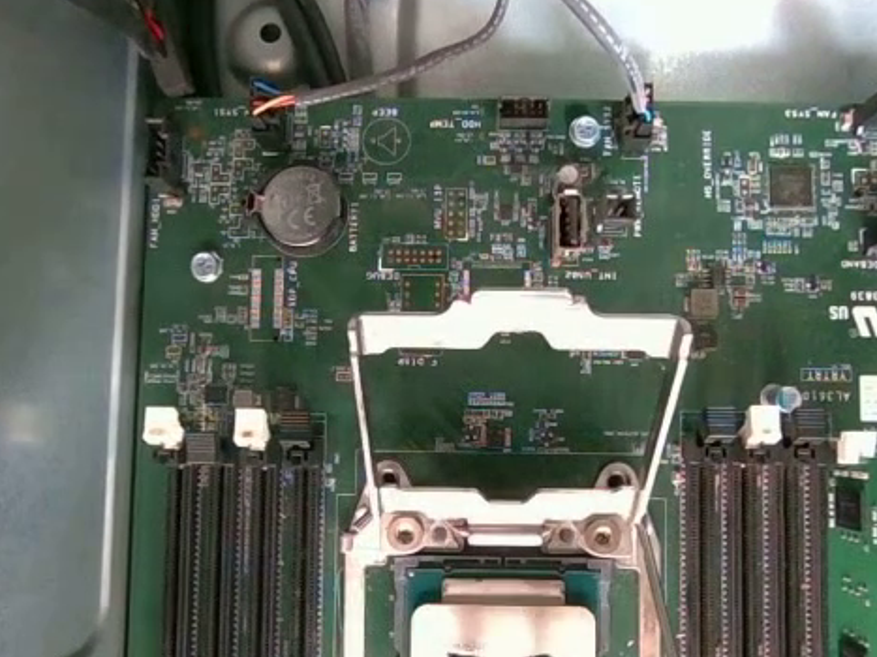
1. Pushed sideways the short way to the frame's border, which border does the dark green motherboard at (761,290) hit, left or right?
right
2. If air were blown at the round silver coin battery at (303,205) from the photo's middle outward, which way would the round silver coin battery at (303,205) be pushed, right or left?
left
